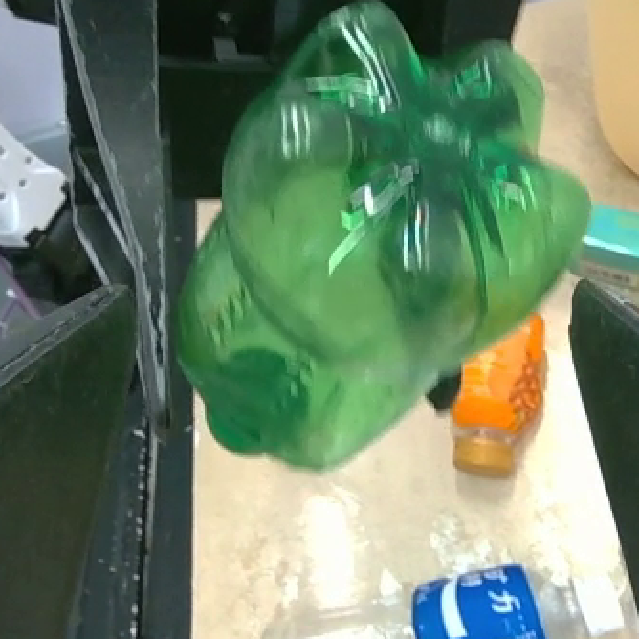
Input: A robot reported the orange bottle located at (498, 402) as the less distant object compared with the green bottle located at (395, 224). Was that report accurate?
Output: No.
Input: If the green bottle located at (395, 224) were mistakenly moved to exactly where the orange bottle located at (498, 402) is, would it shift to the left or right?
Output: Right.
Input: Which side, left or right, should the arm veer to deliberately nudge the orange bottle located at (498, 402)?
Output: Right.
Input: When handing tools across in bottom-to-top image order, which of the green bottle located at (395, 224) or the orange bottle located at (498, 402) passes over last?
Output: The green bottle.
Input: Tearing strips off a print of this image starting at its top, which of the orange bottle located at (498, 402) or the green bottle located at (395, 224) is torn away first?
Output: The green bottle.
